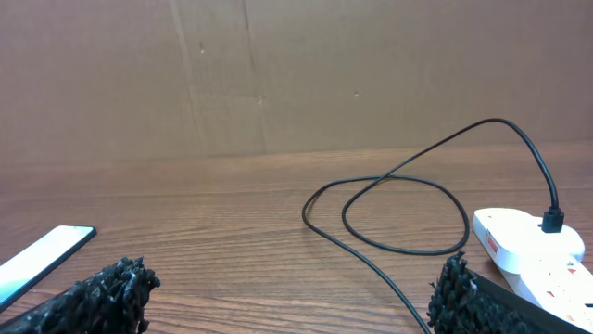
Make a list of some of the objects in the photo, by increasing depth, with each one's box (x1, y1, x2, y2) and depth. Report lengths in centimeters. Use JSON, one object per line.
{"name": "white power strip", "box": [473, 208, 593, 333], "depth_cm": 26.5}
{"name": "white smartphone", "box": [0, 225, 96, 312], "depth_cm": 37.4}

